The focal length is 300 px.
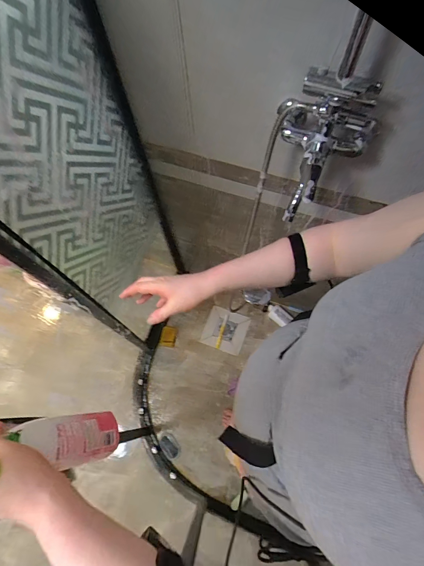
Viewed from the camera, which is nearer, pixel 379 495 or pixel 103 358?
pixel 379 495

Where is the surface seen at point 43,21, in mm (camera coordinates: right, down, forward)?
(-285, -441, 511)

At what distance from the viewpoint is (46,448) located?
361mm

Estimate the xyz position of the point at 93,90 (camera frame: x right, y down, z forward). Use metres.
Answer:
(-0.263, -0.426, 0.669)

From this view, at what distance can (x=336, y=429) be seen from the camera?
0.864ft

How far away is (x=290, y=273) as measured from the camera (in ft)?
1.577

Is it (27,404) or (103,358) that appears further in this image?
(103,358)

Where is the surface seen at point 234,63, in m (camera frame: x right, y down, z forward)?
(0.046, -0.452, 0.623)

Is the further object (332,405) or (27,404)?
(27,404)

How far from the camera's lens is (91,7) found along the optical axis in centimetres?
58.8

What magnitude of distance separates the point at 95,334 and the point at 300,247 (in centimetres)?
145.9

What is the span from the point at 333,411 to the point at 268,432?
0.198 metres

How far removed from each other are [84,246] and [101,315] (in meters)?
0.248

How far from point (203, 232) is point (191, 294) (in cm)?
79.6

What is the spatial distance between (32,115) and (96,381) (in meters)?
1.247

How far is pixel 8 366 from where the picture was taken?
1.628 m

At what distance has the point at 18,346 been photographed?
151.4 centimetres

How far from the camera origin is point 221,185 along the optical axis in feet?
3.020

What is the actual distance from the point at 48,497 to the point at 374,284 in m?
0.382

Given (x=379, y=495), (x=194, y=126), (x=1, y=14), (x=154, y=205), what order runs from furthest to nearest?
1. (x=154, y=205)
2. (x=194, y=126)
3. (x=1, y=14)
4. (x=379, y=495)

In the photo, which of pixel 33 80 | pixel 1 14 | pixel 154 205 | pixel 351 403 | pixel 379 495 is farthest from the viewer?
pixel 154 205

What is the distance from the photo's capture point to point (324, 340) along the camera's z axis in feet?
1.088

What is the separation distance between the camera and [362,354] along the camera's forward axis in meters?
0.279
